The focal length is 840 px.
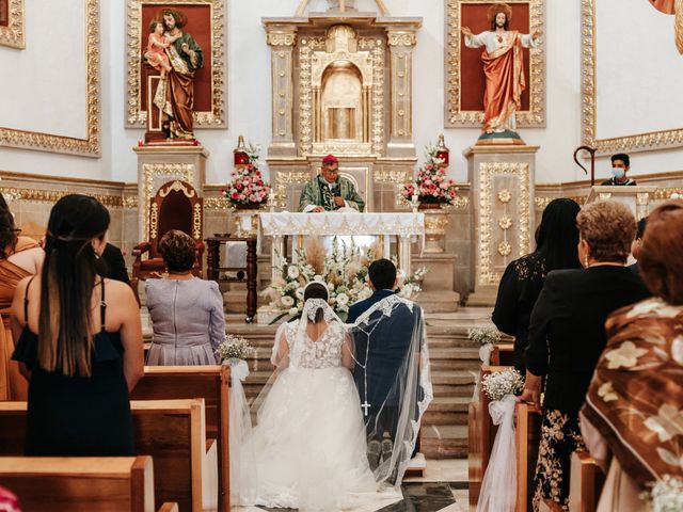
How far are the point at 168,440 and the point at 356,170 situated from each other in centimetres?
878

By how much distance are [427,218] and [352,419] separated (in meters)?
6.28

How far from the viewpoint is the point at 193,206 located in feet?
37.1

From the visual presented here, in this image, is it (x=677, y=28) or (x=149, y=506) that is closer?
(x=149, y=506)

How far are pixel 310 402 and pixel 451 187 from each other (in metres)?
6.47

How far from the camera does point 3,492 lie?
175 cm

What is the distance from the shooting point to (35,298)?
9.11ft

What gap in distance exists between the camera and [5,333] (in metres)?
4.07

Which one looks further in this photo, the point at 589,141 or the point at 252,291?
the point at 589,141

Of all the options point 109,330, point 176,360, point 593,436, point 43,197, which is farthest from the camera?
point 43,197

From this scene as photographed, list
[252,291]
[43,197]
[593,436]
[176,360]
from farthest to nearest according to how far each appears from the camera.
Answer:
[43,197]
[252,291]
[176,360]
[593,436]

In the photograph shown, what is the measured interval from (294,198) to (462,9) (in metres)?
3.75

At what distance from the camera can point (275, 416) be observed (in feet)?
17.4

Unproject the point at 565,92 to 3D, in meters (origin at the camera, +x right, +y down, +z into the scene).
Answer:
(3.31, -2.43, 12.48)

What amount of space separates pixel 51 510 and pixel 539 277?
7.73 ft

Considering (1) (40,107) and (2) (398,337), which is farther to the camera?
(1) (40,107)

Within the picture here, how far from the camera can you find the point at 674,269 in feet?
6.88

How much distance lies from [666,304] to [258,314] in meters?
7.13

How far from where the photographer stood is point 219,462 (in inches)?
185

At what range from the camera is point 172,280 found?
4.74 m

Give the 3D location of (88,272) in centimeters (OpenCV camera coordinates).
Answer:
(-83, 5, 274)

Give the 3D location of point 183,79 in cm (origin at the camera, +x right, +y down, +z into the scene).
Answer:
(-223, -248, 1184)

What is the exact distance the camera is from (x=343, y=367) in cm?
534
